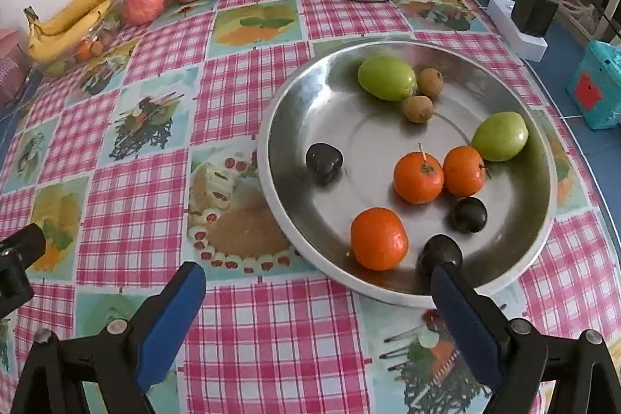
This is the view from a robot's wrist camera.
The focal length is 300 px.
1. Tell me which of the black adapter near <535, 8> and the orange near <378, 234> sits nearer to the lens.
orange
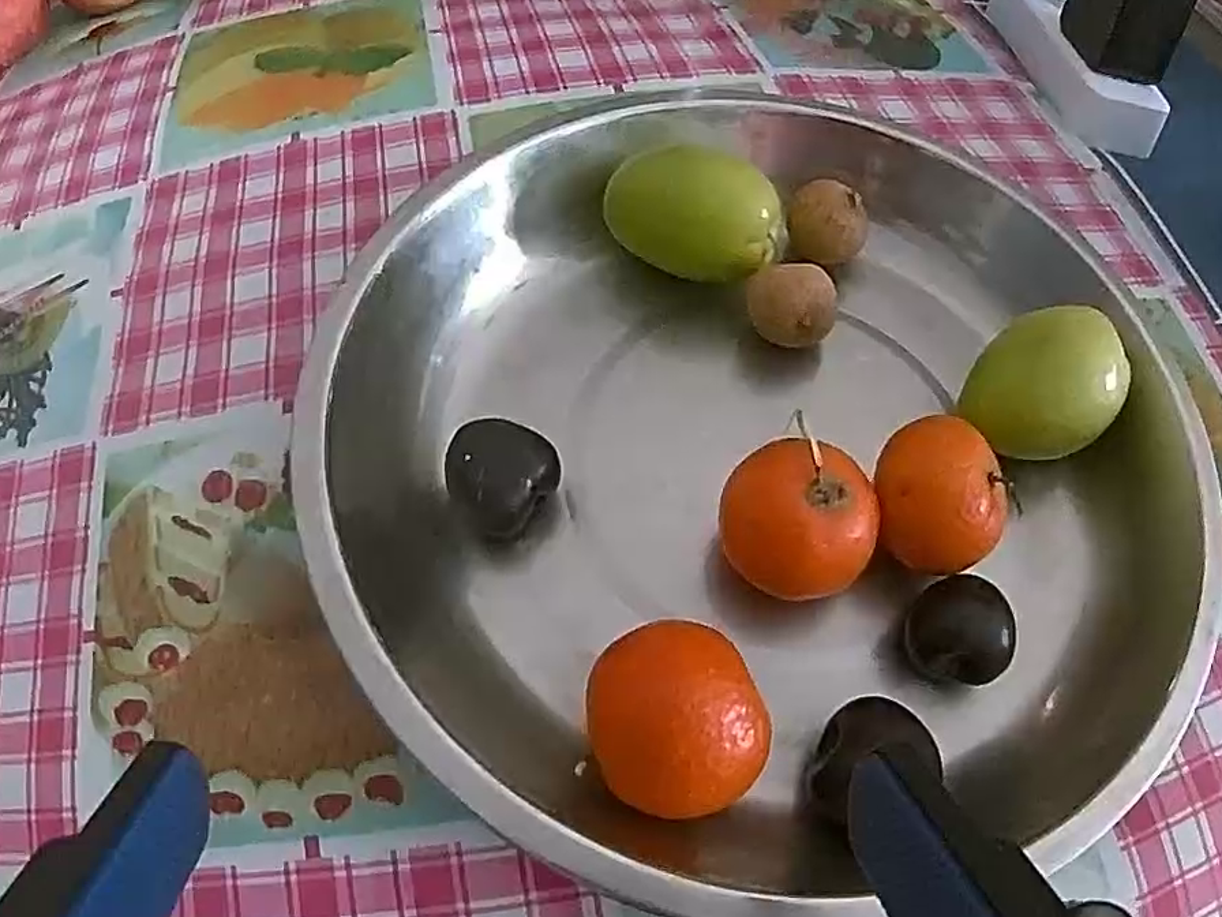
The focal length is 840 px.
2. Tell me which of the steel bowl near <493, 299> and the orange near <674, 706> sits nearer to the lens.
orange
